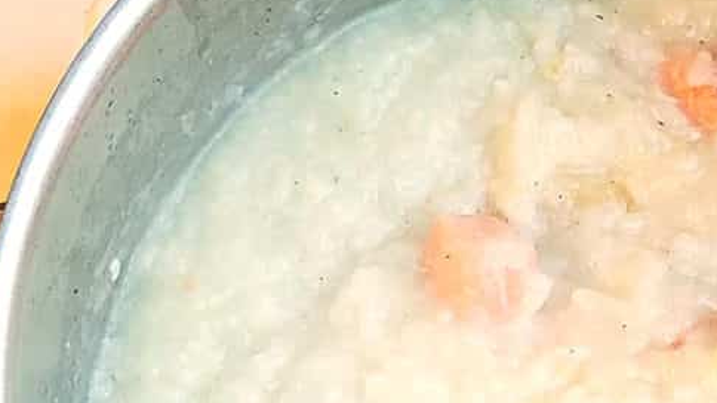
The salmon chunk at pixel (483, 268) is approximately 0.025 metres in width.
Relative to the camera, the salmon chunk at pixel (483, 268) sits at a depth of 0.514 metres.
